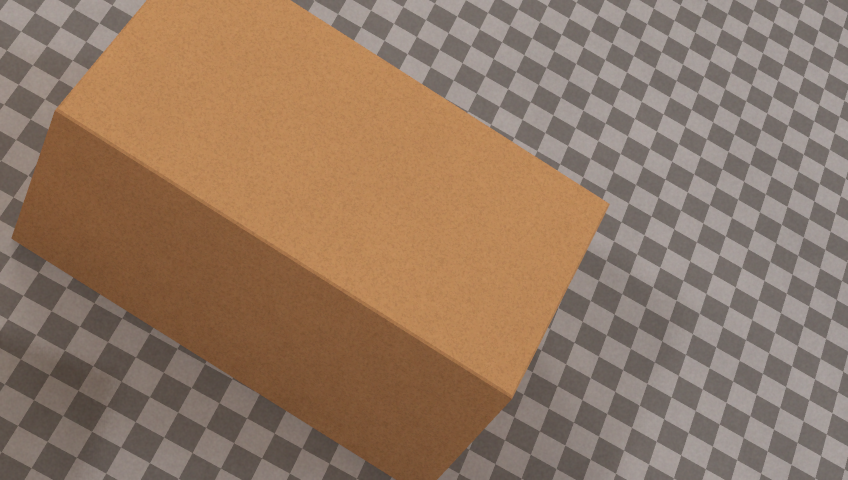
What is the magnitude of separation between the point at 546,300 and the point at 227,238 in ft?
0.388

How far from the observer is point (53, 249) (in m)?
0.667

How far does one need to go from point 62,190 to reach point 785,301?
0.344m

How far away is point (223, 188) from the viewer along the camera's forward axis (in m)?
0.612

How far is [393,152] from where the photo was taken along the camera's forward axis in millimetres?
648

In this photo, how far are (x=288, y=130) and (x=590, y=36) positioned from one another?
0.831 ft

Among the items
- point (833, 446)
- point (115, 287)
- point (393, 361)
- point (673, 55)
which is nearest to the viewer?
point (393, 361)

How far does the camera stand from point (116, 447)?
647mm

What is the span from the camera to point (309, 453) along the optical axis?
675 millimetres

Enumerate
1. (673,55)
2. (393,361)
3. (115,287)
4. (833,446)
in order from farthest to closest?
(673,55) > (833,446) > (115,287) > (393,361)

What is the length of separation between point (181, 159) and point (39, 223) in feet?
0.259

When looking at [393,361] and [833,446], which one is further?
[833,446]

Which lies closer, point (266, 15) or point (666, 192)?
point (266, 15)

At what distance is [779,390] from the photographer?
776 mm

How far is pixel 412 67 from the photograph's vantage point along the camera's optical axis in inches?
31.26

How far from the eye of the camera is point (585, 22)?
2.785 ft

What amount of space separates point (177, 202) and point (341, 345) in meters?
0.079

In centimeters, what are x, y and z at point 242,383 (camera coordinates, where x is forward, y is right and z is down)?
(67.9, -7.0, 5.6)

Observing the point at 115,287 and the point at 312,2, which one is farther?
the point at 312,2

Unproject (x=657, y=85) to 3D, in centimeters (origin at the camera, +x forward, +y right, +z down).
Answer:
(84.5, 11.3, -7.5)

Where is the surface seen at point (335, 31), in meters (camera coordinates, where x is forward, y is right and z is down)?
(0.668, -0.034, -0.079)

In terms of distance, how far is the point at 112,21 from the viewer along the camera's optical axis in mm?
746

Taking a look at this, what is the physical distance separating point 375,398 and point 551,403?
107mm
